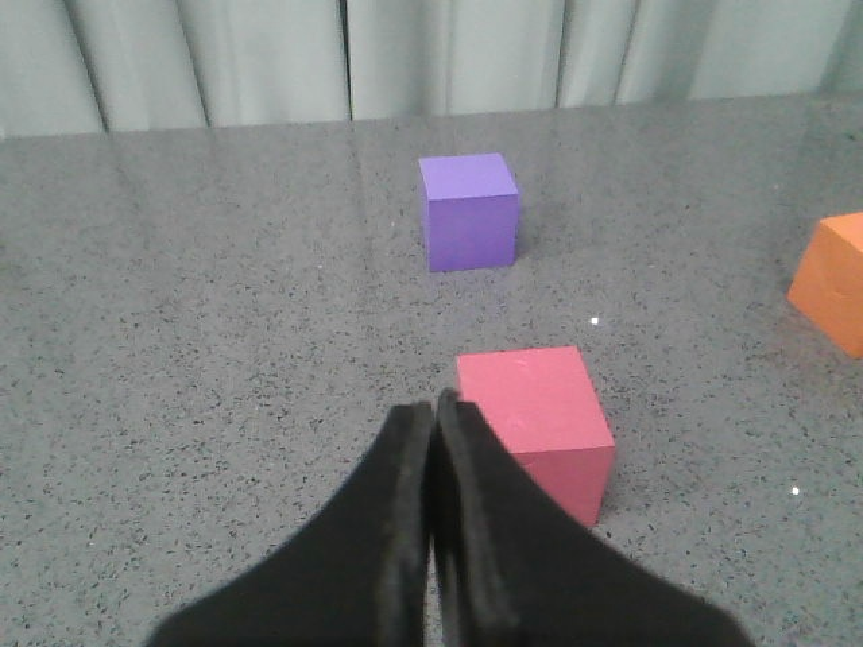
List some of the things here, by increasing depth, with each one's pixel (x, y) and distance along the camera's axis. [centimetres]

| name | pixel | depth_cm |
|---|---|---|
| pink cube | [544, 406] | 29.4 |
| orange cube | [827, 287] | 40.1 |
| purple cube | [471, 202] | 43.8 |

